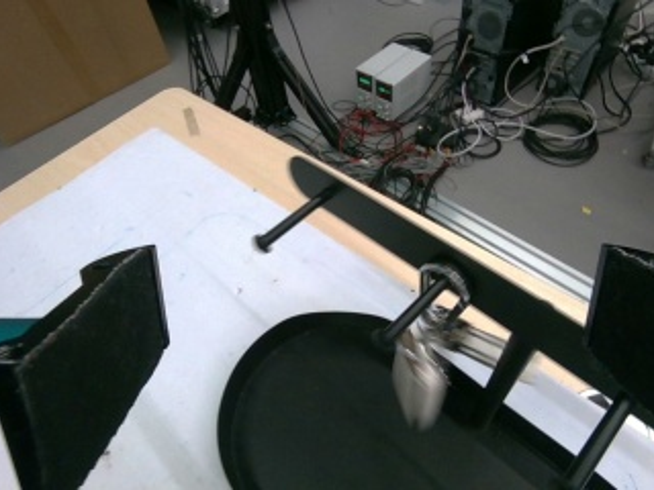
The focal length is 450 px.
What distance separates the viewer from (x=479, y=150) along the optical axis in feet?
4.567

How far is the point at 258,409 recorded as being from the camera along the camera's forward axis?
0.323m

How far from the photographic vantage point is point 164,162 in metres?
0.510

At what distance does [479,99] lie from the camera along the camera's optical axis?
1.538m

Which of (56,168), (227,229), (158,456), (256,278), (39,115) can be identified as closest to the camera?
(158,456)

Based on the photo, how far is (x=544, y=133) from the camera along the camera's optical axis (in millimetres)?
1384

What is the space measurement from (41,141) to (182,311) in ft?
5.486

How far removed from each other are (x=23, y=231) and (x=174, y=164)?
172 mm

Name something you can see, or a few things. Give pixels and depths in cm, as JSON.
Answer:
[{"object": "black oval tray", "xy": [303, 429], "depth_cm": 31.2}, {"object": "black peg", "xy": [415, 307], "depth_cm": 15.6}, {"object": "small silvery metal key fob", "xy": [419, 376], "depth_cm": 21.1}]

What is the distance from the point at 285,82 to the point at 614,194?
1.008m

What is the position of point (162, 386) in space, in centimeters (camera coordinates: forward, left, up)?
(34.2, 12.7, -11.0)

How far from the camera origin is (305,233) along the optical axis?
421mm

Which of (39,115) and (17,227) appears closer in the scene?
(17,227)

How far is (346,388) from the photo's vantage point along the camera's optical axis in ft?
1.071

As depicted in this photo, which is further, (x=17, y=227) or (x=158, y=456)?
(x=17, y=227)

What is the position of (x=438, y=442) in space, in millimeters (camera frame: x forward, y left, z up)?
(298, -75, -133)

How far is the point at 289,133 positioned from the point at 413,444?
137.7cm

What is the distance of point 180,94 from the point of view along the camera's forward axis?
2.061 feet
